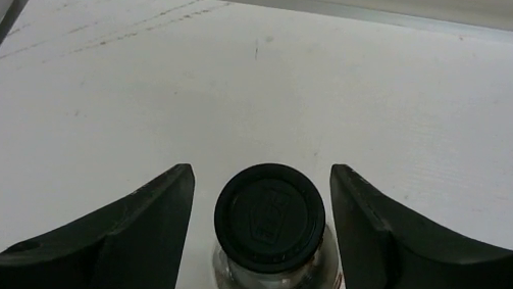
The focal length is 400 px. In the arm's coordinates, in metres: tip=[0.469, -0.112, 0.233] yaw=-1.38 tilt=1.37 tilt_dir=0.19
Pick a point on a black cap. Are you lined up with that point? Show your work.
Black cap: pixel (268, 218)
Spot straight below the gripper: (264, 267)
Offset right in the picture: about 0.003 m
Offset up in the picture: about -0.025 m (measured parallel to the ground, though from here the point appears above the landing spot)
Picture right, in the arm's axes = (cos(yaw), sin(yaw)) = (cos(-1.38), sin(-1.38)) = (0.190, -0.982)
Picture up, in the arm's axes = (-sin(yaw), cos(yaw)) = (0.982, 0.190)
Move = offset right * picture right + offset up * picture up = 0.003 * (0.190, -0.982) + (-0.025) * (0.982, 0.190) = (-0.024, -0.008) m
New position = tip + move = (0.469, -0.112) + (-0.024, -0.008) = (0.445, -0.120) m
Distance to move = sqrt((-0.024)^2 + (-0.008)^2) = 0.025 m
Lined up (within 0.02 m)? 0.025 >= 0.02, so no
